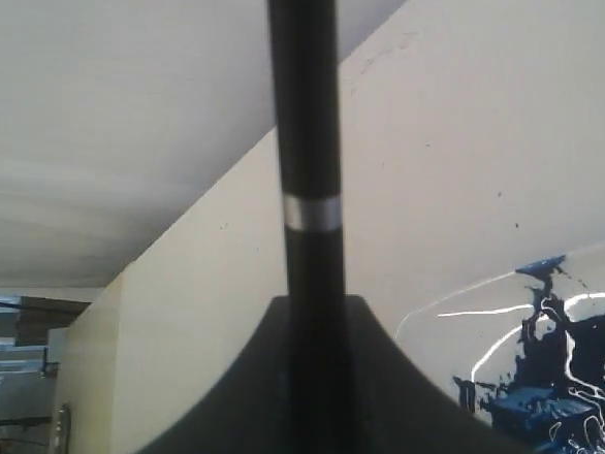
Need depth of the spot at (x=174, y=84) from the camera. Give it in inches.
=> 26 inches
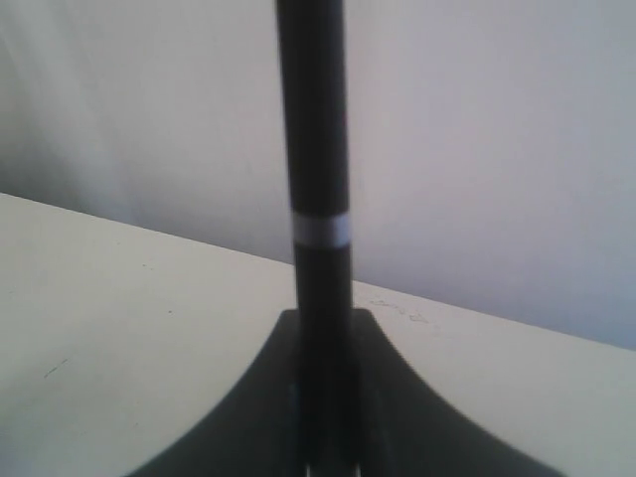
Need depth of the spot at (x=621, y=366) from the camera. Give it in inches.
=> 18 inches
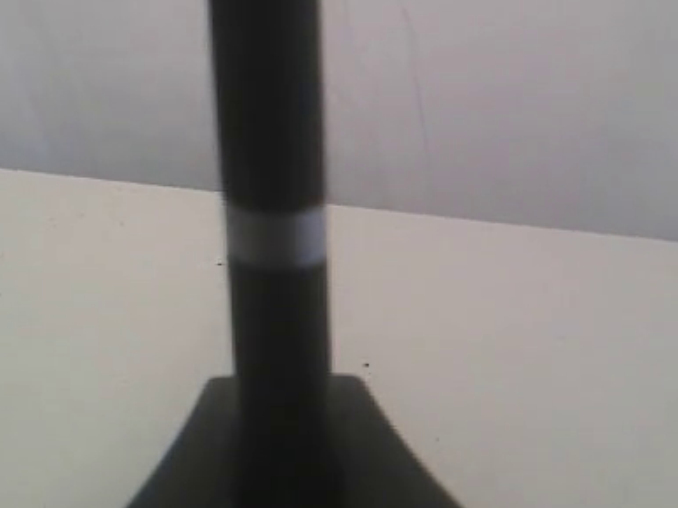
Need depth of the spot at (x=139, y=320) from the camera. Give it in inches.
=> 20 inches
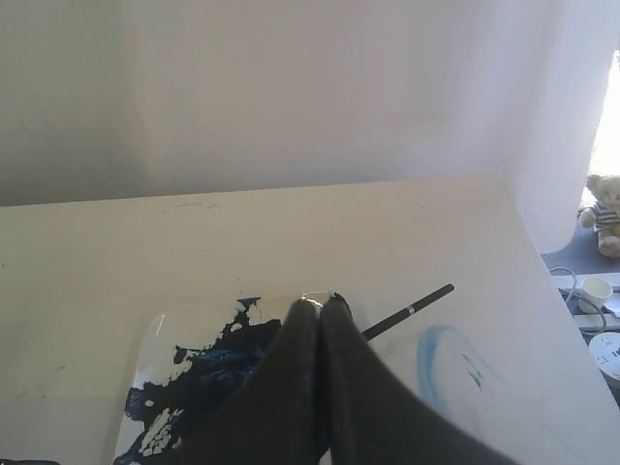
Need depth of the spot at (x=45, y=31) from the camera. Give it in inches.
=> 27 inches
